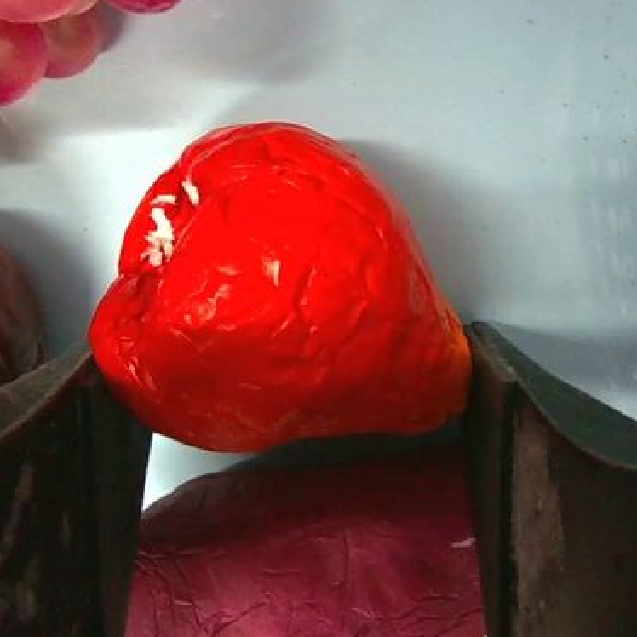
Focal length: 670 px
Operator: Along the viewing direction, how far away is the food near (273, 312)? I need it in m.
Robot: About 0.096 m.
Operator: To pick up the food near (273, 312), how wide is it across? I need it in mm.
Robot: About 53 mm.
